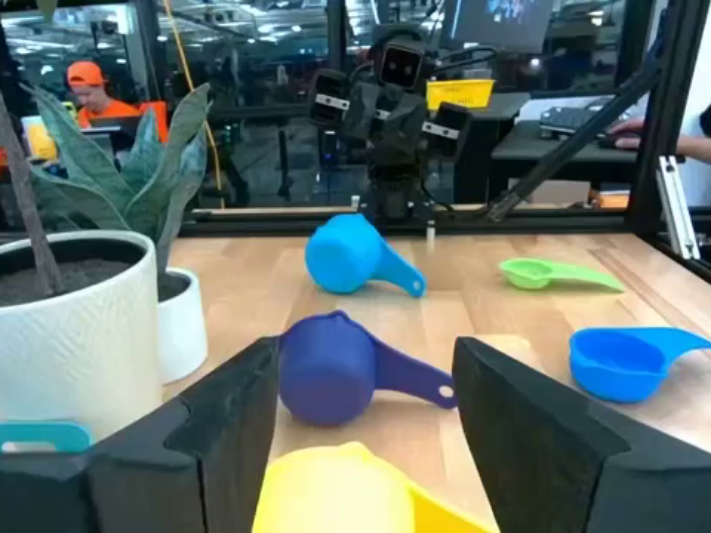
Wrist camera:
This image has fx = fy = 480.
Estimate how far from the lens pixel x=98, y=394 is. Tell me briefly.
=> Close to 27.6 centimetres.
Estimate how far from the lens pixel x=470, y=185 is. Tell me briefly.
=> Close to 112.9 centimetres.
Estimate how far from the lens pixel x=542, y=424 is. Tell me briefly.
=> Close to 7.2 centimetres.
